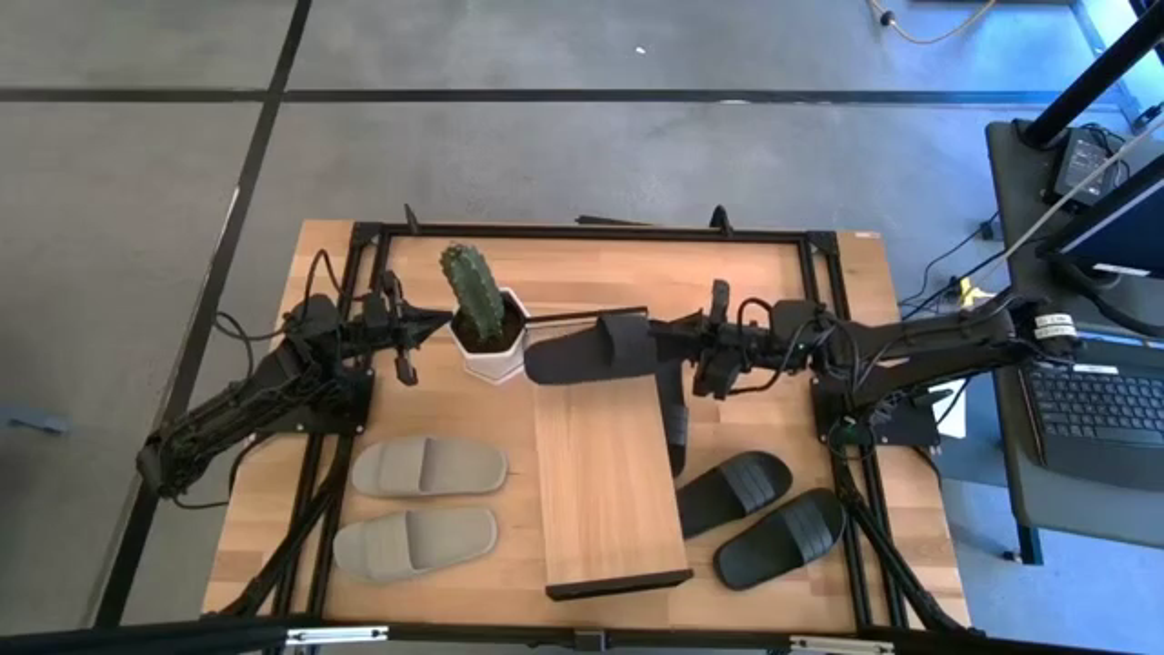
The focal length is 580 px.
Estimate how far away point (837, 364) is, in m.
0.760
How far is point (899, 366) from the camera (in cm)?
87.8
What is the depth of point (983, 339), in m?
0.699
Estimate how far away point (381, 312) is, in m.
0.839
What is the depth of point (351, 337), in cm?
87.9
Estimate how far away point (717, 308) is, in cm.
73.7
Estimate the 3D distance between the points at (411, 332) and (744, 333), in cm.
49.1
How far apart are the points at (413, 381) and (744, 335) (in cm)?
48.9
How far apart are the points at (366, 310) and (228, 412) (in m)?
0.251
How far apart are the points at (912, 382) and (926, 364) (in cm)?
3.4
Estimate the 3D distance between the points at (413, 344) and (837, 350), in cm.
61.2
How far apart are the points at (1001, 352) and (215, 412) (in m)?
1.061
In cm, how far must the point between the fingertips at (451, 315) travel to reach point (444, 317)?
1.3
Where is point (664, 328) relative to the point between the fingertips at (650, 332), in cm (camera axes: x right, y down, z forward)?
1.9, -0.5, -1.0
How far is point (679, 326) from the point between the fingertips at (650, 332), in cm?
4.2
